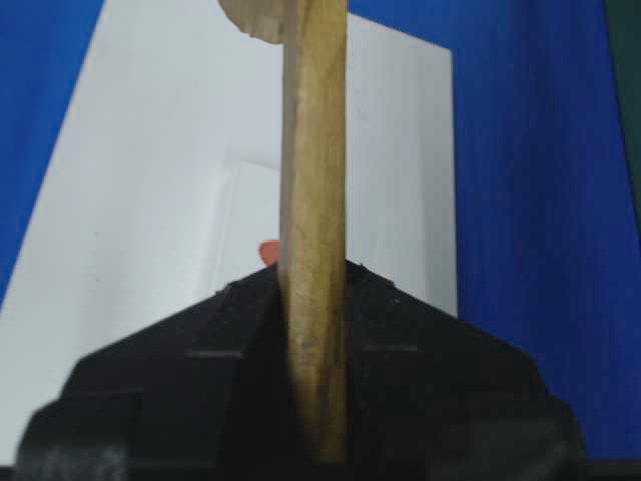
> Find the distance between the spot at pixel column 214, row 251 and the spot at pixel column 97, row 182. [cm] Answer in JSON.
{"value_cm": 7.1}
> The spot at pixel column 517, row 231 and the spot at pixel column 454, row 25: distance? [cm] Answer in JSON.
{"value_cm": 17.4}
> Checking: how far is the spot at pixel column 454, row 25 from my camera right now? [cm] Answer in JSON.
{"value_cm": 48.9}
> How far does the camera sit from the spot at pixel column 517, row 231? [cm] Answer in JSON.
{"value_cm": 42.0}
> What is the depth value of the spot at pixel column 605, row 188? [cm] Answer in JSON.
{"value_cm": 46.1}
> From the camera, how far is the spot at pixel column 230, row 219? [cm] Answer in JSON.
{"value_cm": 33.6}
